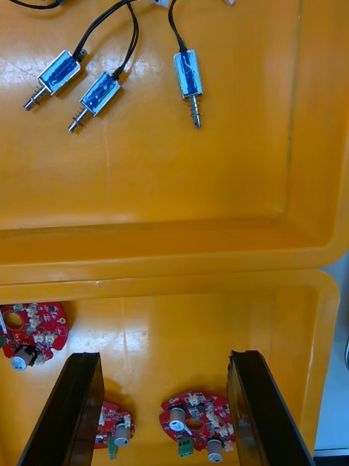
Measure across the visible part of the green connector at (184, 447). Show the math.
Real span: about 1.6 cm
Edge pixels: (178, 447), (193, 447)
Span in the image = 193 - 178 = 15 px
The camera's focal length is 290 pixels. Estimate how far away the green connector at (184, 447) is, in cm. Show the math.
Distance = focal length * real span / span in the image = 290 * 1.6 / 15 = 30.9 cm
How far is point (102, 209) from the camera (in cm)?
23.9
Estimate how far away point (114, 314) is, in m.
0.27
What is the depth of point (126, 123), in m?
0.22
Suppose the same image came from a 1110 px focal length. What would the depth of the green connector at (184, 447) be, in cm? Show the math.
Distance = focal length * real span / span in the image = 1110 * 1.6 / 15 = 118.4 cm
